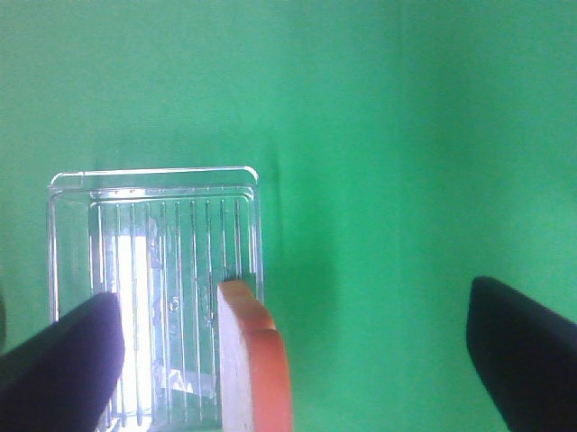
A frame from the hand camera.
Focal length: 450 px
**From the camera, how far is the spot at (169, 144), in centimetres? Leave out the unit.**
34.2

**the depth at the spot at (142, 197), in centimetres? Leave out the unit.**
34.0

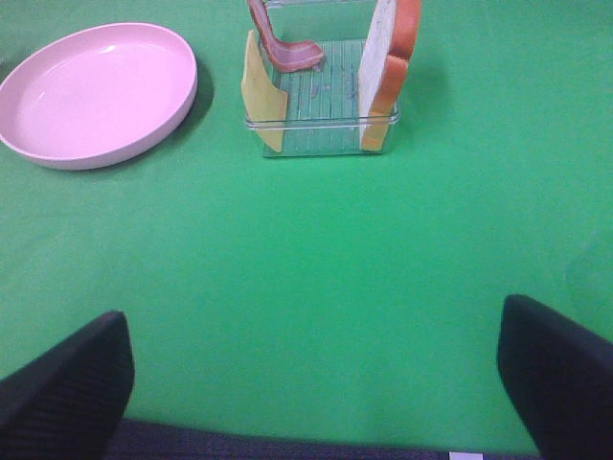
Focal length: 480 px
**From the camera, how far is the spot at (396, 374), in centimetres? Leave out the unit.**
32.4

**the depth at the spot at (73, 197), in centimetres? Leave out the unit.**
43.5

